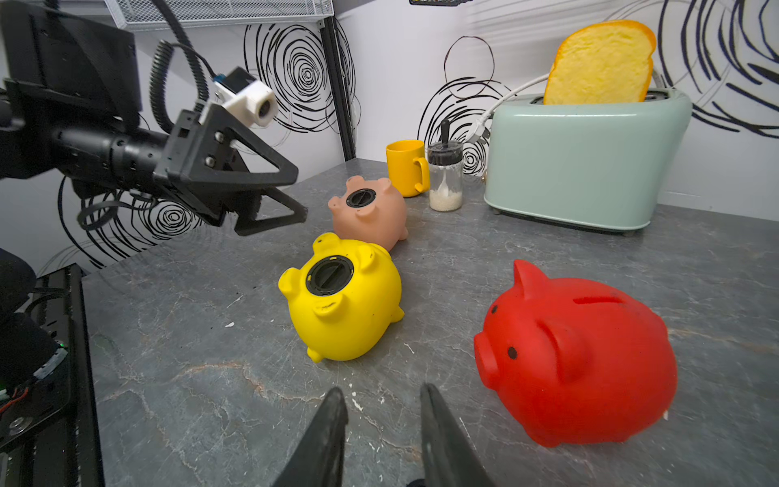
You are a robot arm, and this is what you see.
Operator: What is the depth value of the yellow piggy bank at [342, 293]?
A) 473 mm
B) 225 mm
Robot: B
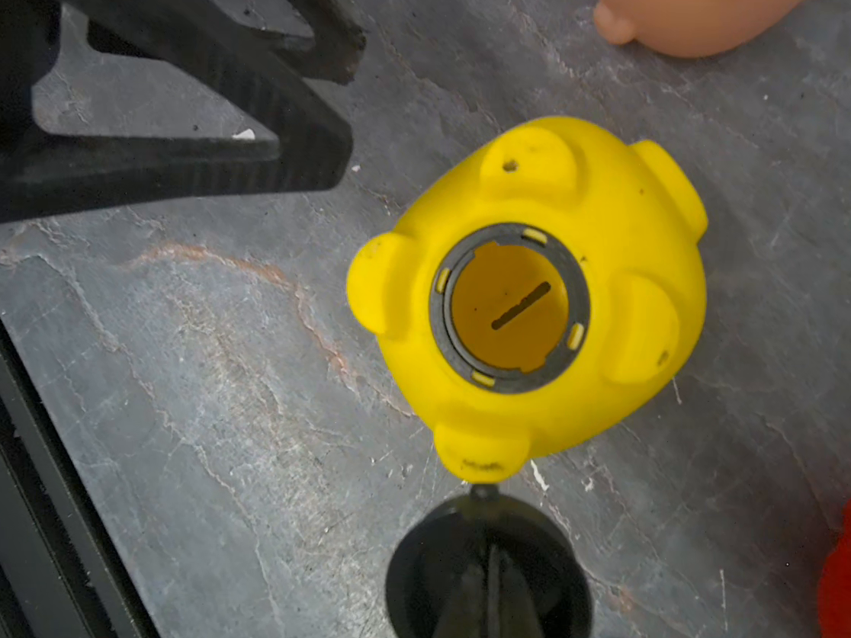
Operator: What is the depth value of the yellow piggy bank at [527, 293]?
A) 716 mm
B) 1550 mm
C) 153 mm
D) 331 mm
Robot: C
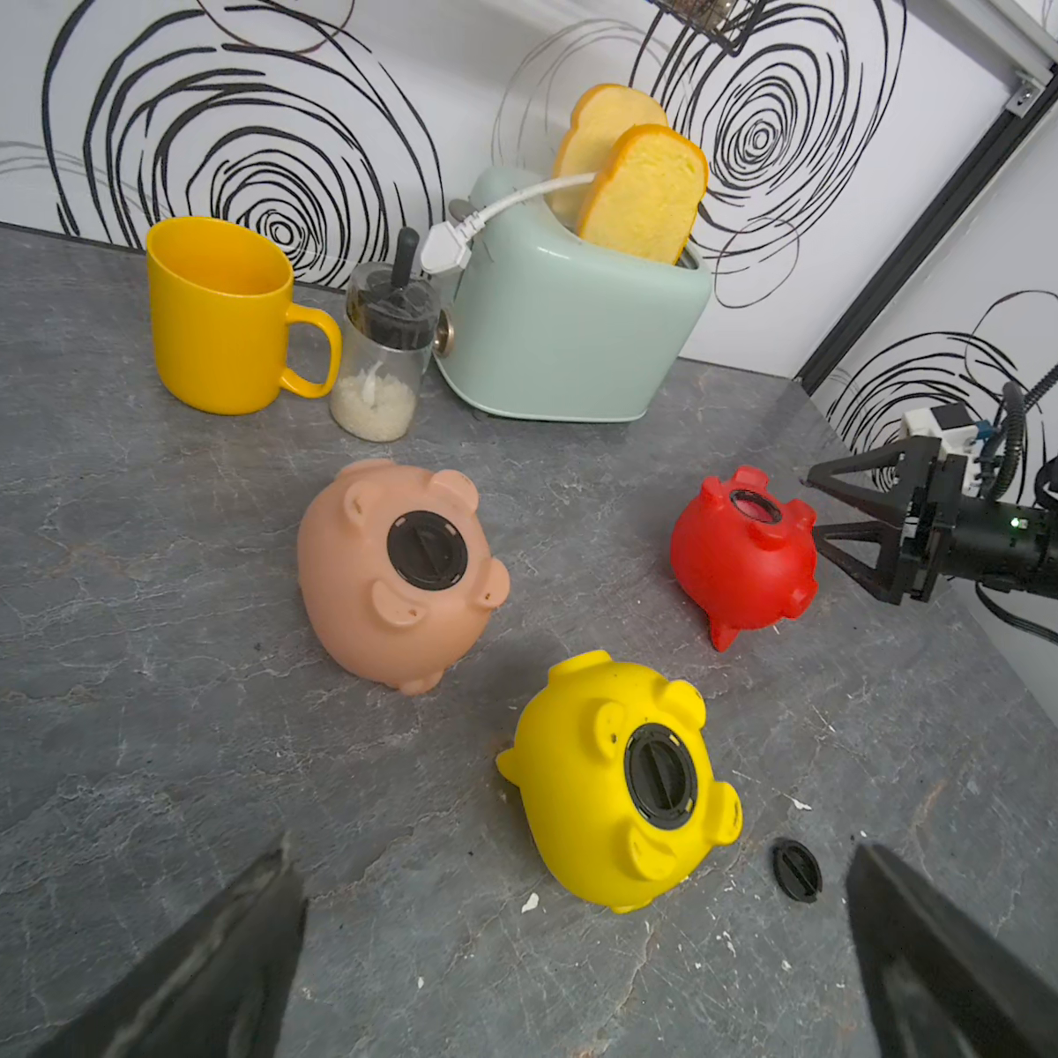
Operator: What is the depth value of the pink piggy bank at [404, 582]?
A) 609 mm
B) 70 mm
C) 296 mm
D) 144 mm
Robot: C
